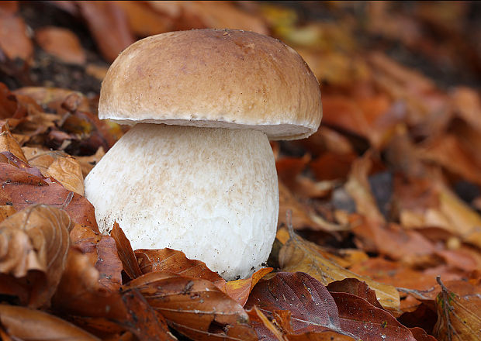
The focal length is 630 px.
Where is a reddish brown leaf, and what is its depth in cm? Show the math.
Pixel: (295, 301)
Edge pixels: (251, 292), (338, 315)
Span in the image = sqrt((338 - 251)^2 + (315 - 292)^2) = 90 px
True span ≈ 4.0 cm
Distance = focal length * true span / span in the image = 630 * 4.0 / 90 = 28.0 cm
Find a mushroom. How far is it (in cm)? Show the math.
Pixel: (202, 143)
Edge pixels: (167, 246), (237, 32)
Span in the image = sqrt((237 - 167)^2 + (246 - 32)^2) = 225 px
True span ≈ 10.6 cm
Distance = focal length * true span / span in the image = 630 * 10.6 / 225 = 29.7 cm
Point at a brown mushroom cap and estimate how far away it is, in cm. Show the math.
Pixel: (213, 84)
Edge pixels: (106, 76), (319, 91)
Span in the image = sqrt((319 - 106)^2 + (91 - 76)^2) = 214 px
True span ≈ 9.4 cm
Distance = focal length * true span / span in the image = 630 * 9.4 / 214 = 27.7 cm
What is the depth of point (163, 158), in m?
0.306
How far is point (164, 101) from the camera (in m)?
0.272
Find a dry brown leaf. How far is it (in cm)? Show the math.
Pixel: (329, 268)
Edge pixels: (282, 248), (399, 301)
Span in the image = sqrt((399 - 282)^2 + (301 - 248)^2) = 128 px
True span ≈ 6.9 cm
Distance = focal length * true span / span in the image = 630 * 6.9 / 128 = 34.0 cm
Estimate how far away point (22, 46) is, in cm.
44.7
